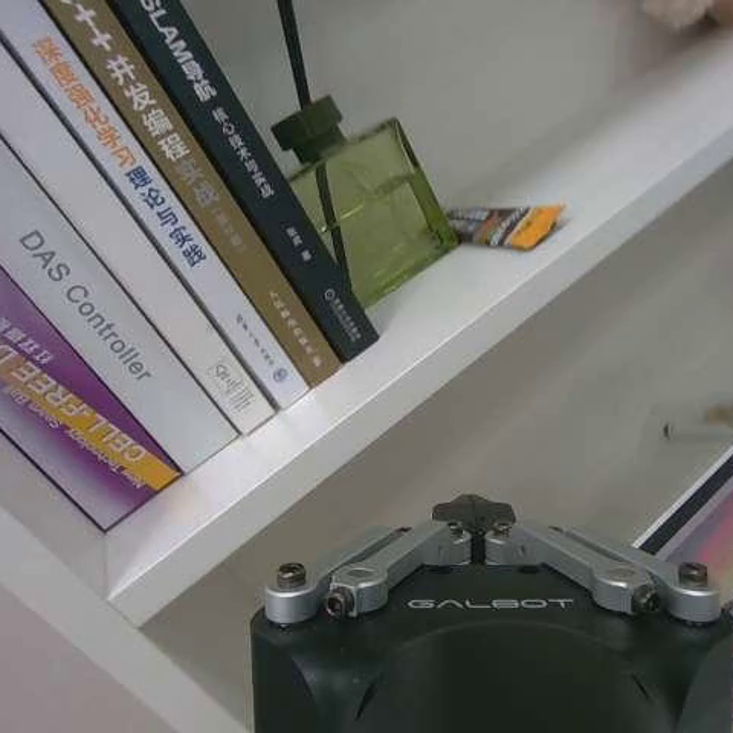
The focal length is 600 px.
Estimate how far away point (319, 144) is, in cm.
34.2
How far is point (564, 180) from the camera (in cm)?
40.2
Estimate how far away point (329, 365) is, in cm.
30.1
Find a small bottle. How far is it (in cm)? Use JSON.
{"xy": [365, 191], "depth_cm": 35.4}
